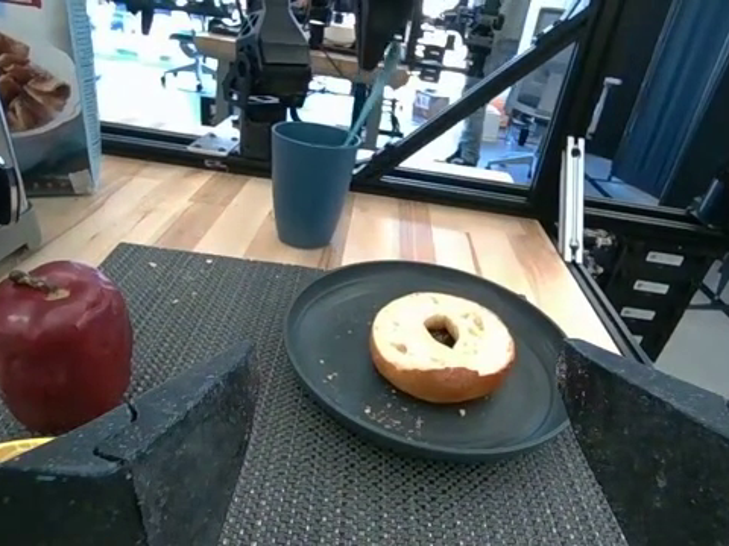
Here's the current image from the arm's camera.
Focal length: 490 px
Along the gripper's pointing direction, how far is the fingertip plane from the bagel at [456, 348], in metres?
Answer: 0.185
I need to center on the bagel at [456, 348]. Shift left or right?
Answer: right
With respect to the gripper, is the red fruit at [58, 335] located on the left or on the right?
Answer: left
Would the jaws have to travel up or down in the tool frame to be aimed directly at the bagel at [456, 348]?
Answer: down
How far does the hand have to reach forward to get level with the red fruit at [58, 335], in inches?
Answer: 3.7
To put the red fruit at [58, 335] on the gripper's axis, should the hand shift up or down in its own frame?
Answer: down
